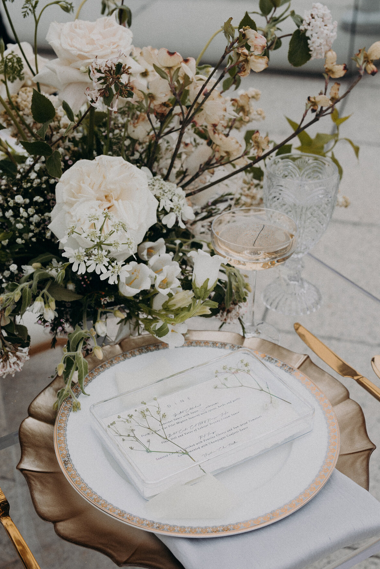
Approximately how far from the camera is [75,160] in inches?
28.4

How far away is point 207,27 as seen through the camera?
3.39 m

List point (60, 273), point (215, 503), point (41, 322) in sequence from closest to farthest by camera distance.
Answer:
point (215, 503), point (60, 273), point (41, 322)

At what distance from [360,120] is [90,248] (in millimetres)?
2516

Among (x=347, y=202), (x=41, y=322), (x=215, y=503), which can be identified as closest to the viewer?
(x=215, y=503)

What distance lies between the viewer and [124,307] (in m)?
0.70

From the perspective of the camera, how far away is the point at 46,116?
1.89ft

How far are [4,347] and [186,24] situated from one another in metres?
3.35

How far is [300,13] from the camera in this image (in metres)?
3.00

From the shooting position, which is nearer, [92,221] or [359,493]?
[359,493]

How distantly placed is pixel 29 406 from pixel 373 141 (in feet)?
7.26

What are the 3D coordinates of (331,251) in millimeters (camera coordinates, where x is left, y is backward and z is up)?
(-322, -1187, 74)

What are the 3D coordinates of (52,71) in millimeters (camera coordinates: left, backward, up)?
(167, -635, 258)

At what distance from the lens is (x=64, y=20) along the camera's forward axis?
3.64 m

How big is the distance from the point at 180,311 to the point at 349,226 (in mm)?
916

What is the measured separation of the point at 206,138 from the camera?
0.84 meters

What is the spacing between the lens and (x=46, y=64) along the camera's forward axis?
2.05 ft

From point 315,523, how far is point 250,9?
11.5 feet

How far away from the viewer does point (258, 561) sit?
1.32 feet

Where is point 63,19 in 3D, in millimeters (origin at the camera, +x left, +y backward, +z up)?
(887, -3659, 1852)

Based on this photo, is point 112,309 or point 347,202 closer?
point 112,309

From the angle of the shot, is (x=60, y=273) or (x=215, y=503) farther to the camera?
(x=60, y=273)

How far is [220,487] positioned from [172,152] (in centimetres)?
51
